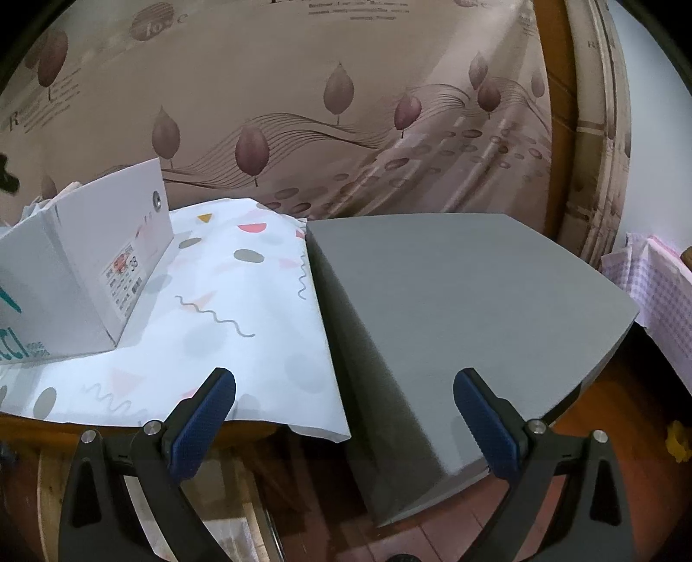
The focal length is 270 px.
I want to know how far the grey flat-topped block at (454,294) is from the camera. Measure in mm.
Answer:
260
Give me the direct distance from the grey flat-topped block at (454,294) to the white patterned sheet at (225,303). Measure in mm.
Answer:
216
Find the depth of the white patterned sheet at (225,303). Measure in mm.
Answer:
187
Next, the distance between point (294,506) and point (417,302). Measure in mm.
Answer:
494
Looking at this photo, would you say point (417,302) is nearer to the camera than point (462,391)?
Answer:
no
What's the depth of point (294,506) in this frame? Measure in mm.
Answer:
417
